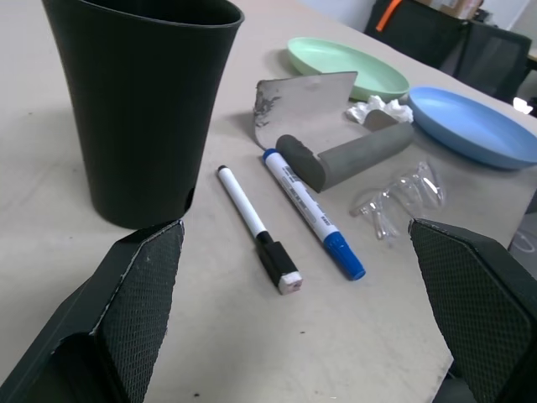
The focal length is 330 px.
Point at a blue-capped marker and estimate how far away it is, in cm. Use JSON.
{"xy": [325, 230], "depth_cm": 18.0}
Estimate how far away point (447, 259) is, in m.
0.08
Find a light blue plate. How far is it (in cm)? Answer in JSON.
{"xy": [471, 122], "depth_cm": 42.4}
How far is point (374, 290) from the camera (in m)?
0.17
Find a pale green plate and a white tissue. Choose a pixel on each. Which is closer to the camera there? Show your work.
Pale green plate: pixel (314, 56), depth ≈ 43.4 cm
White tissue: pixel (401, 112), depth ≈ 31.5 cm
Depths: 31.5 < 43.4
Closer: white tissue
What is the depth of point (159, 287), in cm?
8.2
